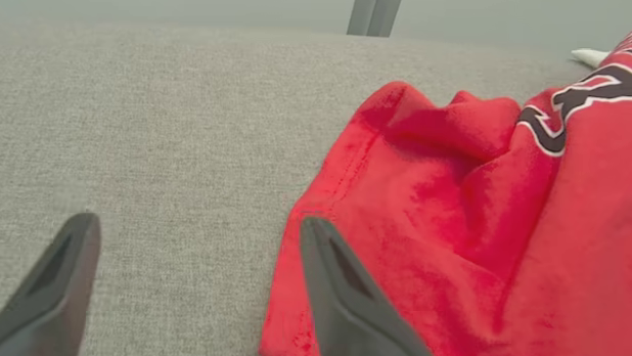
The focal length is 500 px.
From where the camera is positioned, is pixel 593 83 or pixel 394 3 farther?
pixel 394 3

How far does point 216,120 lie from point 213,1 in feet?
1.597

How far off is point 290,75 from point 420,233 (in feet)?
0.543

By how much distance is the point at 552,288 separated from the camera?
19.3 cm

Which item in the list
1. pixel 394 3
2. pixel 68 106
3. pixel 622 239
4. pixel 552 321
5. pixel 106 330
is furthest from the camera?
pixel 394 3

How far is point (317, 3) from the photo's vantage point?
749 mm

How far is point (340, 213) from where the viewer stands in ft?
0.737

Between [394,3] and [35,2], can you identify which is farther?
[394,3]

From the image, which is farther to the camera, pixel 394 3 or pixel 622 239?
pixel 394 3

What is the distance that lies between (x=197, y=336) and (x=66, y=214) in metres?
0.082

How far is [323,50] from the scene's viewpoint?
0.401 m

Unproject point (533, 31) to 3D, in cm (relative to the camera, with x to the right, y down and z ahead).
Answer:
(31.4, -21.8, 85.9)

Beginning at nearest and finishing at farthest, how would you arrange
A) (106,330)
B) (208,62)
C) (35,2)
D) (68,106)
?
(106,330), (68,106), (208,62), (35,2)

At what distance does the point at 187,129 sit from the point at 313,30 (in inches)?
21.23

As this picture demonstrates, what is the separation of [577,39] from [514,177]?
29.14 inches

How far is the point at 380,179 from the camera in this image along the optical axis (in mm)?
248

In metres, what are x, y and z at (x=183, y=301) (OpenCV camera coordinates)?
(-0.049, 0.047, 0.182)

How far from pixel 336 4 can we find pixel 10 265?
2.175 feet

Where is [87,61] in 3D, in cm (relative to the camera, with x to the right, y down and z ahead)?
(-15.1, -8.0, 31.6)

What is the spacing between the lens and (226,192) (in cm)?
23.3

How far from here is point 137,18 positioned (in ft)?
2.261

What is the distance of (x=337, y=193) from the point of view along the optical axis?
0.244m

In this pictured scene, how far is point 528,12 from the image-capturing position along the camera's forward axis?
33.02 inches
